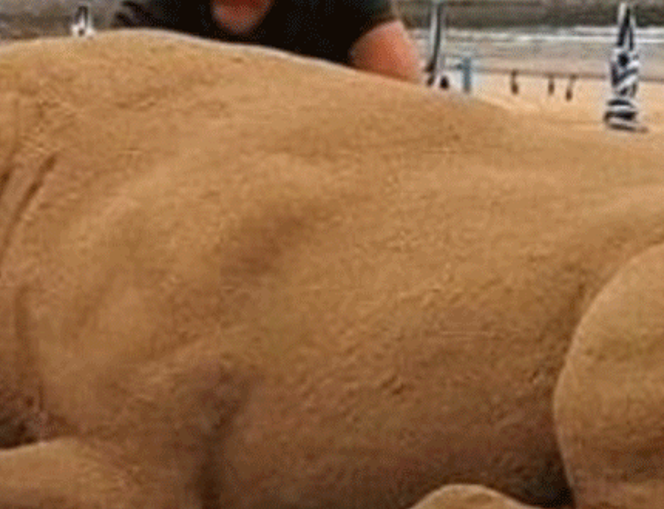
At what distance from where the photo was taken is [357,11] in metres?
6.86

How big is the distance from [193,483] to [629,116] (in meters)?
14.6

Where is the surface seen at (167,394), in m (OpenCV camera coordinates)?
(-0.31, 0.26, 5.19)

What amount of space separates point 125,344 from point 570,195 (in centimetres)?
90

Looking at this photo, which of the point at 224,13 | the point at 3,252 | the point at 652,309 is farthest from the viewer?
the point at 224,13

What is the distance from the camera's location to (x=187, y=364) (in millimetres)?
5201

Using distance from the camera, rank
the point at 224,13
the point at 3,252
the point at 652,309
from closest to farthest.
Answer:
the point at 652,309 → the point at 3,252 → the point at 224,13

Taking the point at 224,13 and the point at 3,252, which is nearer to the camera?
the point at 3,252

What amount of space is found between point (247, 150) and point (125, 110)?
41 cm

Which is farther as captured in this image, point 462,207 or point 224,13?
point 224,13

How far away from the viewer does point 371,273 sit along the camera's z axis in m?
5.19

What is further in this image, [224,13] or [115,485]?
[224,13]

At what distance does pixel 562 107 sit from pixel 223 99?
1428 inches

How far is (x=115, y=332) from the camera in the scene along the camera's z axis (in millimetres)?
5308

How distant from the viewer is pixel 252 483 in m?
5.19

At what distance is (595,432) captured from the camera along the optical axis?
15.1 ft

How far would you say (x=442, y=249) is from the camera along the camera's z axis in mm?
5176

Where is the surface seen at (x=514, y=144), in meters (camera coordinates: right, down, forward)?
(0.37, -0.22, 5.49)

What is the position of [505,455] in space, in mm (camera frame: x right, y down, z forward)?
(308, 357, 4886)

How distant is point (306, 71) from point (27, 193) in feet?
2.17

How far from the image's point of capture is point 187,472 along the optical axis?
5.21 m

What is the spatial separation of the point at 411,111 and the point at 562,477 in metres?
1.08

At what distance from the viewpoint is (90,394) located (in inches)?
208
